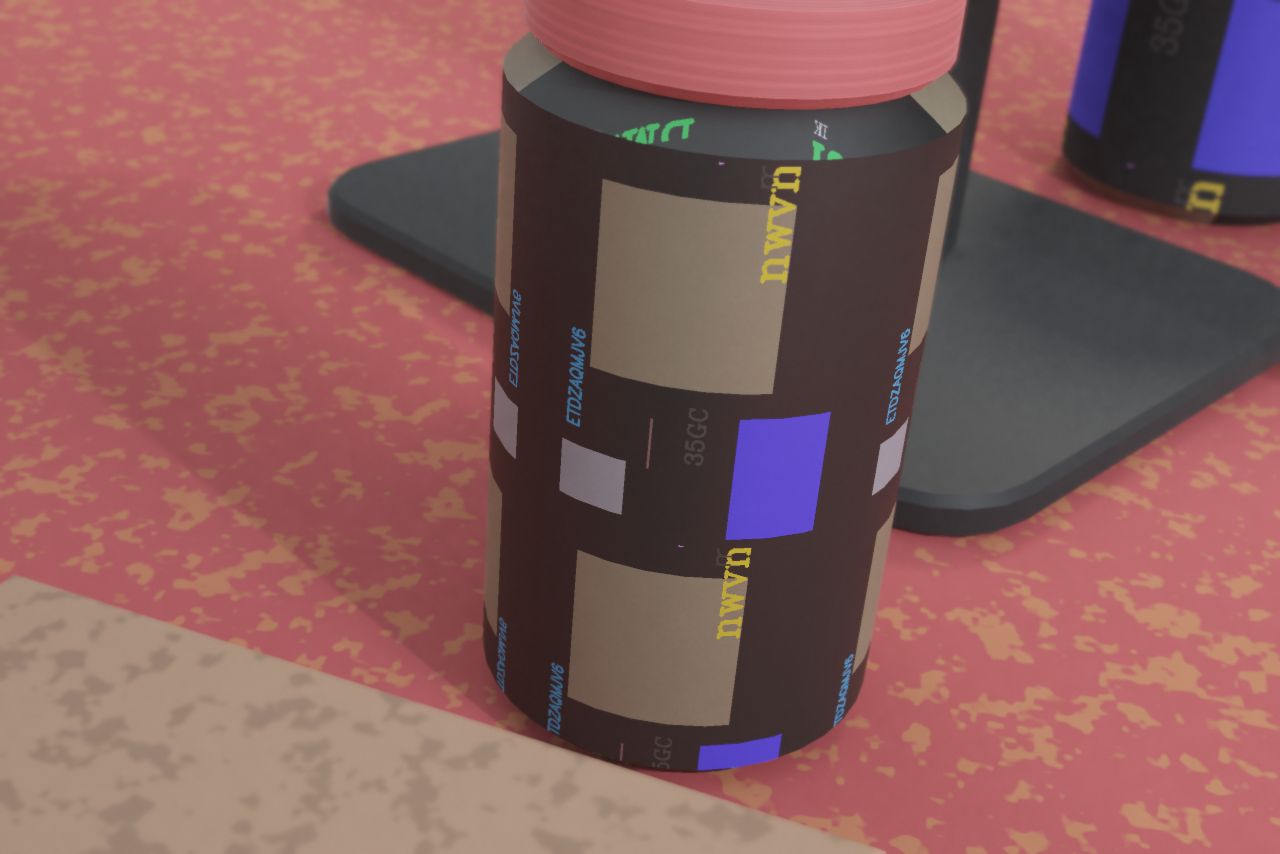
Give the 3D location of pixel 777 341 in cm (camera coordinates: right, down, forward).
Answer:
(1.8, -1.1, 21.8)

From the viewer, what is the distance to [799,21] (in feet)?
0.65

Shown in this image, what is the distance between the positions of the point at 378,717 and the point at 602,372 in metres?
0.09

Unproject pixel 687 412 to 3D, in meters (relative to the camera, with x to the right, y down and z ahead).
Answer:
(0.006, -0.002, 0.223)

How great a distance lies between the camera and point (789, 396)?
22.3 centimetres

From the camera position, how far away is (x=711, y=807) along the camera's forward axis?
0.14 metres

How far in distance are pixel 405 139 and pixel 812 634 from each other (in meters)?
0.30

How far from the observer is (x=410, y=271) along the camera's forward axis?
16.35 inches

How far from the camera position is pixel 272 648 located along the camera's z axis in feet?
0.92

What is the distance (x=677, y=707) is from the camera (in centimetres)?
24.8

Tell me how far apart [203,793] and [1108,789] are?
0.18 metres

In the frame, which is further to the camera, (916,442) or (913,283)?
(916,442)

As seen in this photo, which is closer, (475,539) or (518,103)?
(518,103)

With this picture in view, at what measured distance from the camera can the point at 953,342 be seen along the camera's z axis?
0.38m

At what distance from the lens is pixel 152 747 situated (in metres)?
0.14

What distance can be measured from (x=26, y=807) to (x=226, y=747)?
0.63 inches

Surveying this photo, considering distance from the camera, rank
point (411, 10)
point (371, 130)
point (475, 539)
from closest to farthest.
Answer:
point (475, 539)
point (371, 130)
point (411, 10)

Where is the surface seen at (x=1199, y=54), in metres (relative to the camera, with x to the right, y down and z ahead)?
(0.158, -0.105, 0.463)

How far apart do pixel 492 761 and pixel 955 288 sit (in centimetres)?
29.5

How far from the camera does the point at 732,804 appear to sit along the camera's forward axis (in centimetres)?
13.5

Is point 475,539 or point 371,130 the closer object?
point 475,539

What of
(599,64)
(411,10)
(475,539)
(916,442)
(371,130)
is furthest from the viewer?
(411,10)
